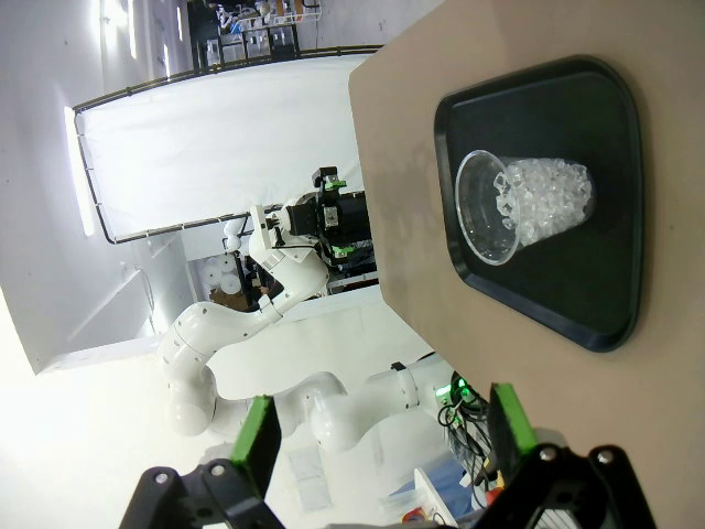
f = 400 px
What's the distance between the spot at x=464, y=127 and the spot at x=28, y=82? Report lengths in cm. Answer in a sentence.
A straight line from the spot at x=464, y=127 to the spot at x=28, y=82 would be 311.5 centimetres long.
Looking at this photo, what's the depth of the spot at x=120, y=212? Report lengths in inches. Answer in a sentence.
Relative to the camera, the spot at x=120, y=212 sits at a depth of 81.9 inches.
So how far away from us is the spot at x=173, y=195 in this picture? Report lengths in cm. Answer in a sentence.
The depth of the spot at x=173, y=195 is 212.4 centimetres.
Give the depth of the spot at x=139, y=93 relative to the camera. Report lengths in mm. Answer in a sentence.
Relative to the camera, the spot at x=139, y=93 sits at a depth of 1856 millimetres.
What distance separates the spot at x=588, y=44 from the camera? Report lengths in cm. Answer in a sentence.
The spot at x=588, y=44 has a depth from the camera of 26.2 centimetres.
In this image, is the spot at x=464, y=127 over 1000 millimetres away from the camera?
no
